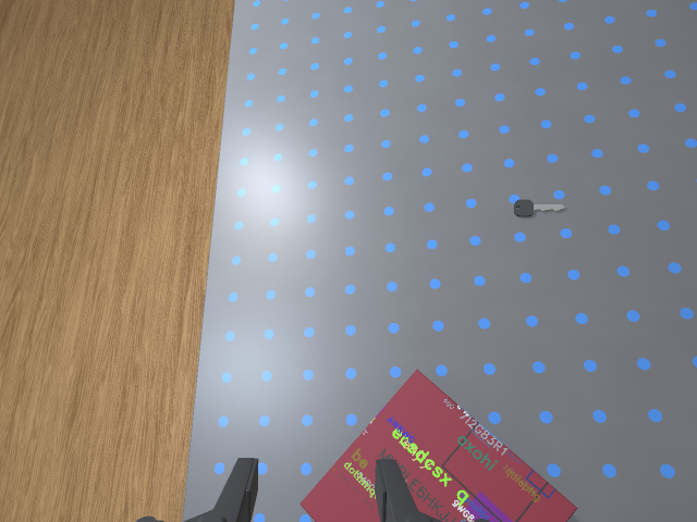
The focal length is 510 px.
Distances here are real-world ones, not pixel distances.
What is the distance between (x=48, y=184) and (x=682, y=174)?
1956mm

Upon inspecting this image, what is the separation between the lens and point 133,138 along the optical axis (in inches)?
72.55

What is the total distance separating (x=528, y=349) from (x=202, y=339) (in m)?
0.34

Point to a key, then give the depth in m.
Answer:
(529,208), 0.549 m

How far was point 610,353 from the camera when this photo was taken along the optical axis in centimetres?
48.5

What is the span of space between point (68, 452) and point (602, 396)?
149.0cm

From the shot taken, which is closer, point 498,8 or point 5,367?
point 498,8

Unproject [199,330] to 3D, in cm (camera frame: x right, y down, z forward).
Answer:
(-44.5, 20.6, 151.2)

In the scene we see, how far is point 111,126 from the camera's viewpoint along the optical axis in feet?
6.19

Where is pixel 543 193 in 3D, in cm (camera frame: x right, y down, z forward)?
(20.9, -7.3, 55.6)

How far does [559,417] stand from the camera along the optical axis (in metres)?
0.47

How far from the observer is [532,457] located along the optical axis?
0.47m

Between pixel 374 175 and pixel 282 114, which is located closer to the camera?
pixel 374 175

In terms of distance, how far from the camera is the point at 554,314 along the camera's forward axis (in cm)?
50.8

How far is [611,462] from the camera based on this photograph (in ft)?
1.49

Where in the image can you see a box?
(436, 467)

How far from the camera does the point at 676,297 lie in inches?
19.40

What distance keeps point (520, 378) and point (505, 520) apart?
13.4cm

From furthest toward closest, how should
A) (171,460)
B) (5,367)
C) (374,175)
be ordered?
1. (5,367)
2. (171,460)
3. (374,175)
